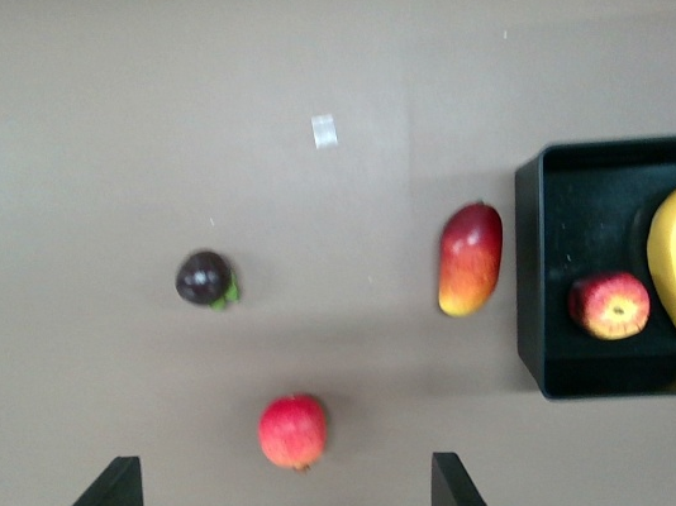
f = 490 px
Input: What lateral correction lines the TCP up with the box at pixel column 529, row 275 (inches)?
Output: right 8.7 in
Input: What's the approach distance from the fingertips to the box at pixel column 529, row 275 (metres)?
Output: 0.335 m
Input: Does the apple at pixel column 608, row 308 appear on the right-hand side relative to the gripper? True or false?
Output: true
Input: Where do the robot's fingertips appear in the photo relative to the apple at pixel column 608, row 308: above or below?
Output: below
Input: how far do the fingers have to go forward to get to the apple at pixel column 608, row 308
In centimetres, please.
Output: 33.0 cm
